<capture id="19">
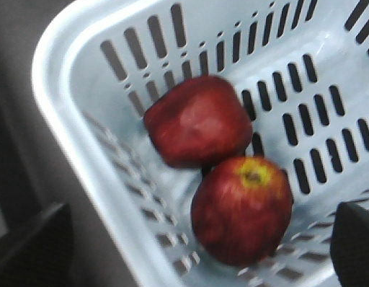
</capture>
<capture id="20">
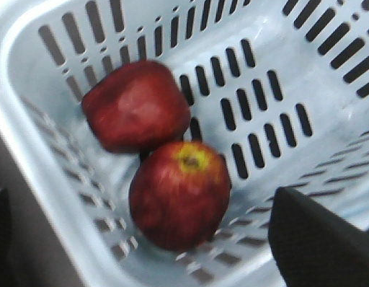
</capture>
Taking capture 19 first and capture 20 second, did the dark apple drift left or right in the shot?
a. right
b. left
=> b
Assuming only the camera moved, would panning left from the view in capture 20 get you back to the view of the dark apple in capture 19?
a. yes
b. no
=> a
